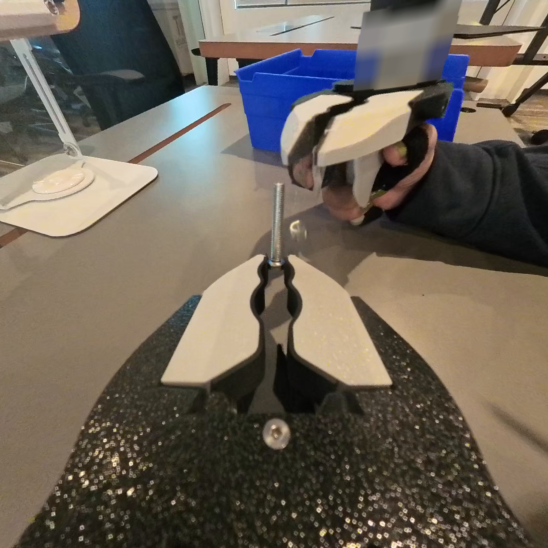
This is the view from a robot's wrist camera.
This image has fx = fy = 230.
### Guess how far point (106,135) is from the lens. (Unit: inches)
Looks like 18.1 in.

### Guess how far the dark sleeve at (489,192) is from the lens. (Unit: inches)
Looks like 7.8 in.

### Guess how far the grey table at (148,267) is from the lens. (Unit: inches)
Looks like 9.0 in.

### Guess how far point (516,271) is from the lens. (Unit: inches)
Looks like 8.3 in.

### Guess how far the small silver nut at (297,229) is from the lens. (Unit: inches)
Looks like 10.2 in.

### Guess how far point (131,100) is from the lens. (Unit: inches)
Looks like 35.6 in.

